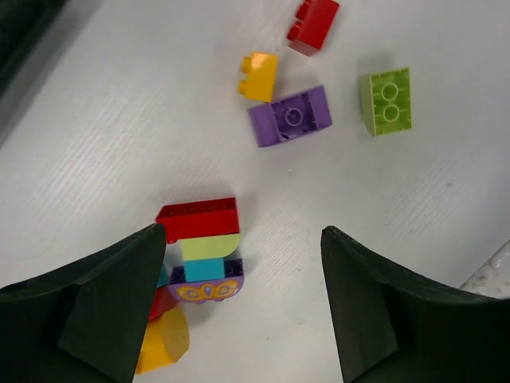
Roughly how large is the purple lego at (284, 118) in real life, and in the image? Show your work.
Physical size ≈ 5.8 cm
Edge pixels: (254, 129), (327, 105)
Size in pixels = sqrt((327 - 254)^2 + (129 - 105)^2) = 77 px
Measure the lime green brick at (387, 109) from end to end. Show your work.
Physical size ≈ 4.5 cm
Edge pixels: (384, 73), (389, 132)
Size in pixels = sqrt((389 - 384)^2 + (132 - 73)^2) = 59 px
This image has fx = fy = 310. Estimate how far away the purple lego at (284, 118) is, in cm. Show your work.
Distance from the camera = focal length * physical size / size in pixels = 310 * 5.8 / 77 = 23.4 cm
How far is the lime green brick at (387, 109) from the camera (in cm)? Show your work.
Distance from the camera = focal length * physical size / size in pixels = 310 * 4.5 / 59 = 23.6 cm
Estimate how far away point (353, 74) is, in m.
0.249
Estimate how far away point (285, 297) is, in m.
0.300
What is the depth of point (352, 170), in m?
0.270
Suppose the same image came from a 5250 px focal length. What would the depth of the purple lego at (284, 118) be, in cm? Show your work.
Distance from the camera = focal length * physical size / size in pixels = 5250 * 5.8 / 77 = 395.5 cm
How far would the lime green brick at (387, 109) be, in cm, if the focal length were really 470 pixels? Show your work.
Distance from the camera = focal length * physical size / size in pixels = 470 * 4.5 / 59 = 35.8 cm
